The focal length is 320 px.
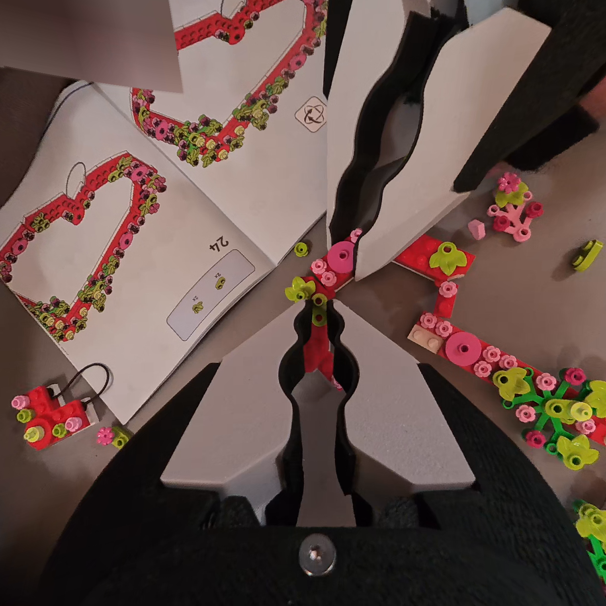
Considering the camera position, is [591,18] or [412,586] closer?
[412,586]

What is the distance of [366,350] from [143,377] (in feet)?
0.458

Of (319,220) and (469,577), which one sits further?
(319,220)

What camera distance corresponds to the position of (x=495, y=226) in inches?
6.08

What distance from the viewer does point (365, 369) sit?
92 mm

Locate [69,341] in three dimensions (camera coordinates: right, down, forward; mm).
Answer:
(-136, 23, 195)

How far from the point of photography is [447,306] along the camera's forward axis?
14.5 cm

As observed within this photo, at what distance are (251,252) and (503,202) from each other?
129mm

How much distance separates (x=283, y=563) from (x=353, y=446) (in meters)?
0.028

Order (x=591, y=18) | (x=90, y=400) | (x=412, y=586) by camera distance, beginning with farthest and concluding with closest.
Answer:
1. (x=90, y=400)
2. (x=591, y=18)
3. (x=412, y=586)

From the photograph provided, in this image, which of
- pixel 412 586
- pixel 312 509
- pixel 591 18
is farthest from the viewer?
pixel 312 509

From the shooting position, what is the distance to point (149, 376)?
181 mm

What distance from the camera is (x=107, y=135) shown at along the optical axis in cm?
20.6

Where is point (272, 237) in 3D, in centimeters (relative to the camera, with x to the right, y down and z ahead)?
(-1.6, -3.5, 18.0)

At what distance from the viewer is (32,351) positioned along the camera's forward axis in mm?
200

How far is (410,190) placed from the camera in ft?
0.378

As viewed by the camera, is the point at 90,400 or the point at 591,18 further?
the point at 90,400

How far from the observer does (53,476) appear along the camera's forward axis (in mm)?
186

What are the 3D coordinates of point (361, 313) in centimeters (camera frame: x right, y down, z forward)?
(3.2, 0.6, 16.7)

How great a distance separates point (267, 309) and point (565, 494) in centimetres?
17.0

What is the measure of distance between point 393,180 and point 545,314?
0.337ft

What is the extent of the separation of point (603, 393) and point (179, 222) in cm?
22.0

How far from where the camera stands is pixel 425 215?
11.6 centimetres
